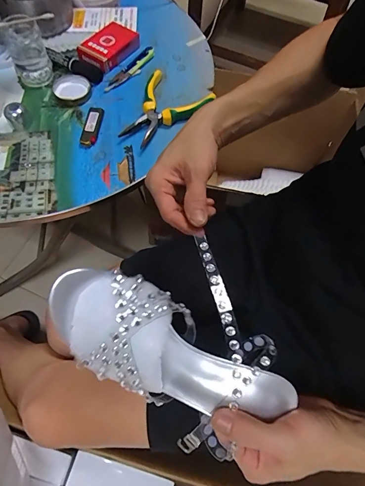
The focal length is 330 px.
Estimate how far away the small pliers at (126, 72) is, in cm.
52.3
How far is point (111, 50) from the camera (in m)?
0.52
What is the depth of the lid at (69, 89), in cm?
49.7
